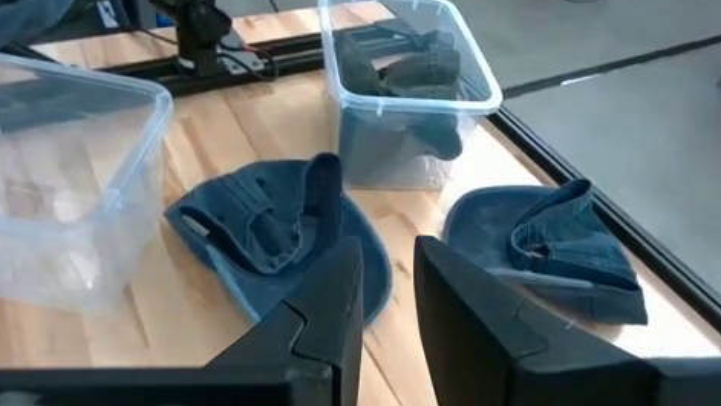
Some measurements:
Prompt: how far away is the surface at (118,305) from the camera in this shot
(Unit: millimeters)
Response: 463 mm.

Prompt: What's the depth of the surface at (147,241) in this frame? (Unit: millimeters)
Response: 511 mm.

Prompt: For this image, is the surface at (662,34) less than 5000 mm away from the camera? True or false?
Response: True.

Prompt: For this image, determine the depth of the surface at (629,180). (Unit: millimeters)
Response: 2057 mm.

